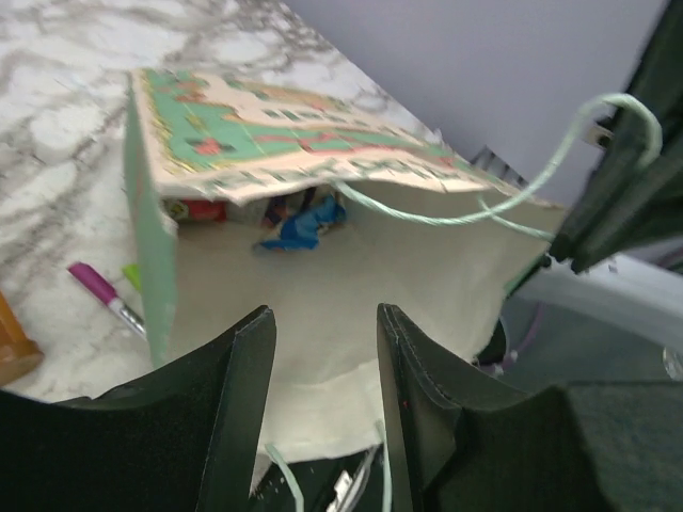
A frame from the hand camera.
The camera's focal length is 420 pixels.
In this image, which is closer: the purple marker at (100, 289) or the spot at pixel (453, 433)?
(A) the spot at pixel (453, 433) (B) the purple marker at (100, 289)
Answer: A
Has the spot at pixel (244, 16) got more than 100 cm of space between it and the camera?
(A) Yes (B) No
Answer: B
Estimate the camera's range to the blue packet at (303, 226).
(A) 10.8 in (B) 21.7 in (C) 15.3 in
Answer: C
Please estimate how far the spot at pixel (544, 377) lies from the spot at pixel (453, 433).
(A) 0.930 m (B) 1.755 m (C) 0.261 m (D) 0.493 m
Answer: D
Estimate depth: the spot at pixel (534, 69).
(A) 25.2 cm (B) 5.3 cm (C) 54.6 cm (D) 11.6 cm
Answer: C
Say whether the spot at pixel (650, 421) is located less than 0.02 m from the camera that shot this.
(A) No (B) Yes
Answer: A
